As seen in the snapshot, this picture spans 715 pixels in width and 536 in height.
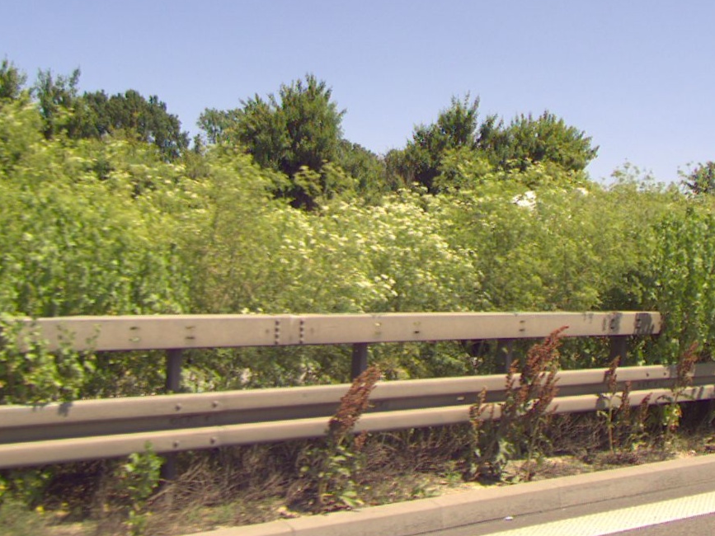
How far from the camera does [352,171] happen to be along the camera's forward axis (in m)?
36.7

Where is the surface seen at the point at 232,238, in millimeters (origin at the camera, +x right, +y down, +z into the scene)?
(-957, -214, 6126)

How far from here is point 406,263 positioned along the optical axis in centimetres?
620

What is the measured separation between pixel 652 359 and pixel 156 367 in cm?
412

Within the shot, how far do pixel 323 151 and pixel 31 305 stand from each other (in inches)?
1245

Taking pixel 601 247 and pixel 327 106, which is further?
pixel 327 106

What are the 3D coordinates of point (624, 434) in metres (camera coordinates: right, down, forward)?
(2.05, 1.23, 6.30)

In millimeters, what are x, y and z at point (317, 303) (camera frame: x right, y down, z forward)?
(-296, 241, 5830)

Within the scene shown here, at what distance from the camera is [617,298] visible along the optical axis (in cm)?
729

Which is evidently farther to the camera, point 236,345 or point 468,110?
point 468,110

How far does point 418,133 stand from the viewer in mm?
40591

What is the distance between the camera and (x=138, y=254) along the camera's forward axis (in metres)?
4.95

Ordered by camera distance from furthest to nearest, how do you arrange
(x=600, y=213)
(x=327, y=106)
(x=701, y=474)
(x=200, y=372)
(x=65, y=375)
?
(x=327, y=106) → (x=600, y=213) → (x=701, y=474) → (x=200, y=372) → (x=65, y=375)

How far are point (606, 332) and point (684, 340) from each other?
0.66 m

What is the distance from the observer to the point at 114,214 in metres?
5.25

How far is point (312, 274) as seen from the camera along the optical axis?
5.89 meters

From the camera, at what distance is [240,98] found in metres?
38.3

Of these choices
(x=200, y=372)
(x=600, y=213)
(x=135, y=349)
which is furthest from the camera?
(x=600, y=213)

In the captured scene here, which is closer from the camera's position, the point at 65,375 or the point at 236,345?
the point at 65,375

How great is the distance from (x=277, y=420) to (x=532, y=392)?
175 centimetres

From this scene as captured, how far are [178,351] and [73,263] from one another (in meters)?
0.80

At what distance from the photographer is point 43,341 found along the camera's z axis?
4110 mm

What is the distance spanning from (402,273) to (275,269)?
1.03 metres
